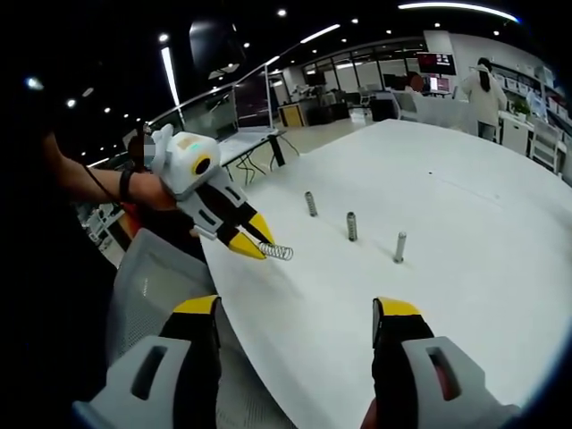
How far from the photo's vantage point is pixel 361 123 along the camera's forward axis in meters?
3.88

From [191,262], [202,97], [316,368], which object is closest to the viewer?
[316,368]

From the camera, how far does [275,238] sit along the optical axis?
391 millimetres

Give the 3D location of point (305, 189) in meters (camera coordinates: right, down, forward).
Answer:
(0.033, -0.078, 0.515)

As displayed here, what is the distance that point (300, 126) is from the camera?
4.83 metres

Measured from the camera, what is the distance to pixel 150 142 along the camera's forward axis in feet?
0.49

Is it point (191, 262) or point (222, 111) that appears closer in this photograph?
point (191, 262)

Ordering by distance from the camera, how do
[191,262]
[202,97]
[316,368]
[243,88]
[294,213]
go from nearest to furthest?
[316,368] → [191,262] → [294,213] → [243,88] → [202,97]

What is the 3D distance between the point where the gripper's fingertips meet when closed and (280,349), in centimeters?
14.2

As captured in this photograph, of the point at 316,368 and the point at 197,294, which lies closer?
the point at 316,368

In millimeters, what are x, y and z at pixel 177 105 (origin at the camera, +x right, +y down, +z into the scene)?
(-3587, -3478, 4279)

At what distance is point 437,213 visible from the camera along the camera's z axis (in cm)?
30.3

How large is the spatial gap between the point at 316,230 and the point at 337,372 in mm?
265

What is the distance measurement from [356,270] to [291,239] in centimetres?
14.7

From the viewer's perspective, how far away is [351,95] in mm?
4525

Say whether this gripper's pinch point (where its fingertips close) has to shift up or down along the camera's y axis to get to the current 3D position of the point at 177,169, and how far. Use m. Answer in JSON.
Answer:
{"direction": "up", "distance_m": 0.112}

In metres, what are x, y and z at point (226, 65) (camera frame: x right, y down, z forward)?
(-1.887, -4.317, 3.807)

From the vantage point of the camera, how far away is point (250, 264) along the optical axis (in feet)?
1.15

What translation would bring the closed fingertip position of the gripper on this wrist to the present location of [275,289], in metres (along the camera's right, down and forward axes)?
(-0.032, 0.054, 0.166)

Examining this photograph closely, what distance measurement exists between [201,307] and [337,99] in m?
5.82

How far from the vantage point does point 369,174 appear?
488mm

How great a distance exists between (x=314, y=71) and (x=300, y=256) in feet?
21.06

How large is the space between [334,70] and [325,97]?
4.094ft

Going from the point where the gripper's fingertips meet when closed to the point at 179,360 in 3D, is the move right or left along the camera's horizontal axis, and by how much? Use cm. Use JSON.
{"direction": "left", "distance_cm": 3.9}

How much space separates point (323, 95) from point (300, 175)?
202.35 inches

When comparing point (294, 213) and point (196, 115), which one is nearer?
point (294, 213)

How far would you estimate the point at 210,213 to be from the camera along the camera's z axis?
216 mm
